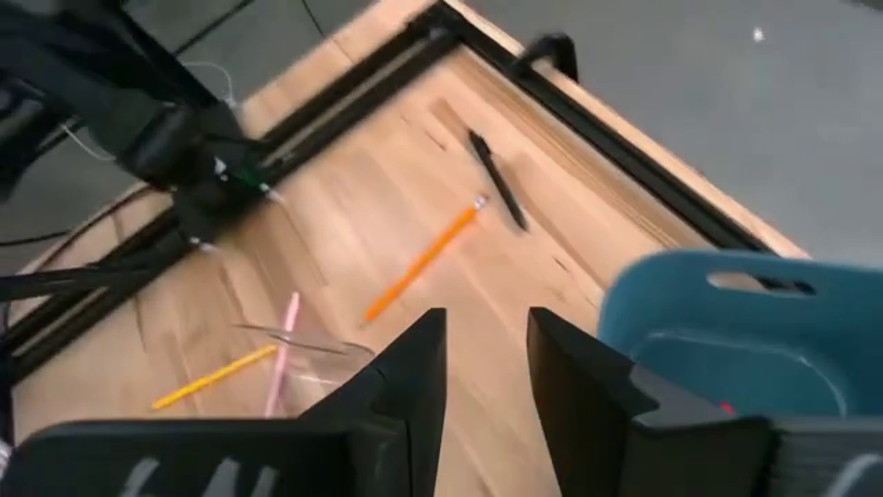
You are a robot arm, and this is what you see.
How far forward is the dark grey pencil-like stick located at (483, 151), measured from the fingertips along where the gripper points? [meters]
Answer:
Estimated 0.41m.
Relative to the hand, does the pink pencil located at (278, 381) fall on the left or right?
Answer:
The answer is left.
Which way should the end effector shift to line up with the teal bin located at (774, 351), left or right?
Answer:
I'd say right.
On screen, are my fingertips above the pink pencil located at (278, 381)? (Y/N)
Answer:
Y.
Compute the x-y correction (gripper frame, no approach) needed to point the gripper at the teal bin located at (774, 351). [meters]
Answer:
You'd move 0.24m right and 0.14m down.
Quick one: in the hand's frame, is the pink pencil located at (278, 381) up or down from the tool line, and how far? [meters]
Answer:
Shift 0.23m down.
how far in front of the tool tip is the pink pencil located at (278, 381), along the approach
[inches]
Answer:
Still 11in.
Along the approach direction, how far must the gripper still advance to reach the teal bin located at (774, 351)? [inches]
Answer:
About 8in, forward only.
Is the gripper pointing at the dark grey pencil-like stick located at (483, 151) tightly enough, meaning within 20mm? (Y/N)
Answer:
N
